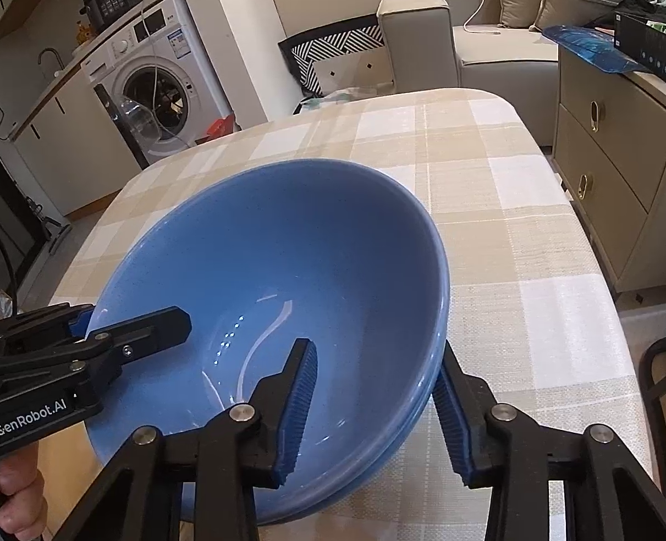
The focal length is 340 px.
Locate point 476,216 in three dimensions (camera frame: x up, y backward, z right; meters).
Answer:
(0.043, -0.248, 0.113)

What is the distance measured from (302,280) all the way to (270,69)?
4.511 feet

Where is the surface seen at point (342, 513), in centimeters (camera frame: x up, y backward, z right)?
(-12.9, -14.6, 0.1)

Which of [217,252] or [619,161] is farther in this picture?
[619,161]

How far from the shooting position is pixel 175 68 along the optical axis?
1.02 meters

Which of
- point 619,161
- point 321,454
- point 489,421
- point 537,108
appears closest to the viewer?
point 489,421

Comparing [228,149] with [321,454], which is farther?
[228,149]

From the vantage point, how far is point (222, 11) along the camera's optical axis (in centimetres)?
87.4

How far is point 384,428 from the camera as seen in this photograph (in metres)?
0.08

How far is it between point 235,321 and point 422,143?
0.880 ft

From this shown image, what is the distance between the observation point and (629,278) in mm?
432

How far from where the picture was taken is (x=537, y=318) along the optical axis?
179 millimetres

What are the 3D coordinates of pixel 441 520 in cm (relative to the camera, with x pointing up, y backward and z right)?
(-12.6, -12.8, 5.0)

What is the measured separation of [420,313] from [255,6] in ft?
5.00

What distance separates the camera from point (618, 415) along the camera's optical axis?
122 millimetres

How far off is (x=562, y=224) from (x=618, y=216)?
38.9cm

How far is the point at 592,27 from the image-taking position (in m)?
0.62

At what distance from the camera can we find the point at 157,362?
6.38 inches

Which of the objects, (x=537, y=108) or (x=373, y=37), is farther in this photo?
(x=373, y=37)

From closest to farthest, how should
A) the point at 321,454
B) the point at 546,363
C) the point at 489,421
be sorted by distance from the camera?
the point at 489,421 < the point at 321,454 < the point at 546,363

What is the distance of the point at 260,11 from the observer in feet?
3.67

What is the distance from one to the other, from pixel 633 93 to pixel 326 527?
23.89 inches

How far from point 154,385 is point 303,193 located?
0.428ft
